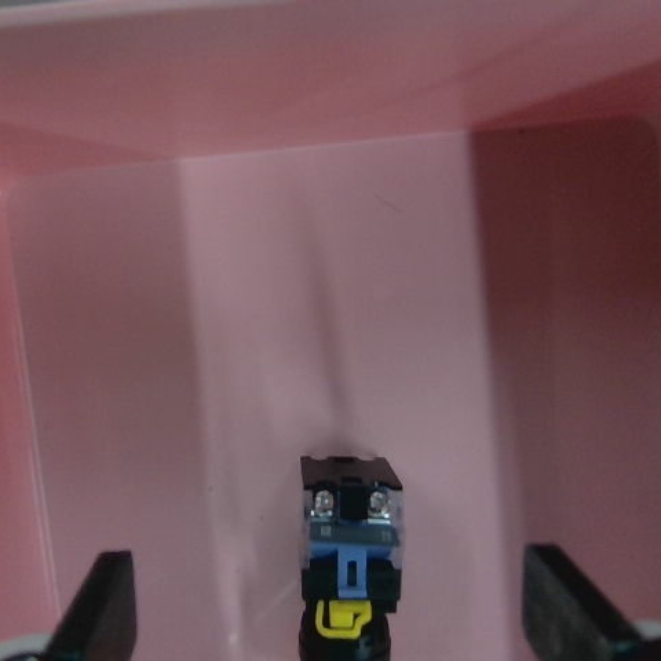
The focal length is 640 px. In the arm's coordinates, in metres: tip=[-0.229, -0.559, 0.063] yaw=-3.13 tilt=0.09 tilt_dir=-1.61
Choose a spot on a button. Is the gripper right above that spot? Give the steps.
Button: pixel (350, 551)
Spot straight below the gripper: (319, 531)
Error right in the image ≈ 0.009 m
Error up in the image ≈ -0.006 m
Image right, in the arm's axes = (cos(yaw), sin(yaw)) = (cos(-3.13), sin(-3.13)) = (-1.000, -0.012)
Image up, in the arm's axes = (-sin(yaw), cos(yaw)) = (0.012, -1.000)
Move = error right · image right + error up · image up = 0.009 · (-1.000, -0.012) + (-0.006) · (0.012, -1.000) = (-0.009, 0.006) m
Target = tip + move = (-0.229, -0.559) + (-0.009, 0.006) = (-0.238, -0.553) m
Distance to move = √((-0.009)² + 0.006²) = 0.011 m
Lined up (within 0.02 m)? 0.011 < 0.02, so yes
